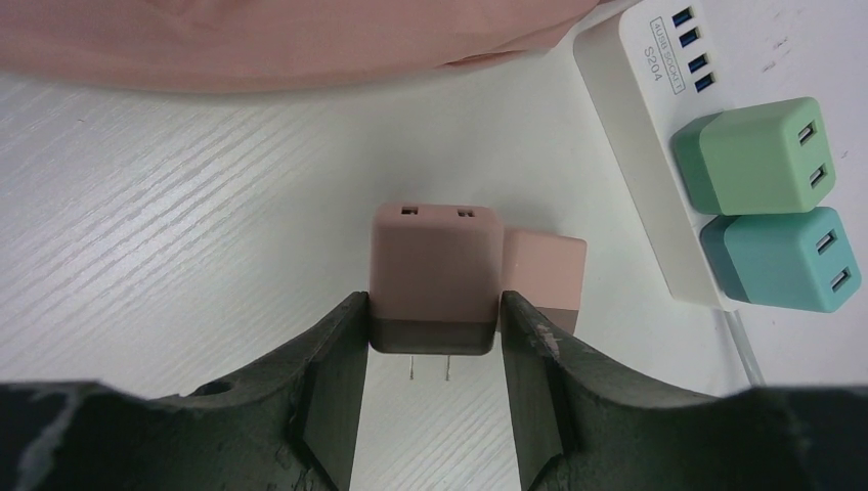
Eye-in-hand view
With two side-by-side cameras at this spot, which would have the bigger pixel offset between views: the white power strip at [639, 153] or the pink plug at [434, 266]?
=> The pink plug.
For someone facing the camera, would it be right to tell them the white power strip at [639, 153] is on their left compared to the pink plug at [434, 266]?
=> Yes.
Sweeping the pink plug at [434, 266] away from the white power strip at [639, 153] means moving it which way in the image, left or right?
=> Left.
After a quarter turn clockwise of the image, which of the white power strip at [639, 153] or the pink plug at [434, 266] lies closer to the right edge?
=> The white power strip.
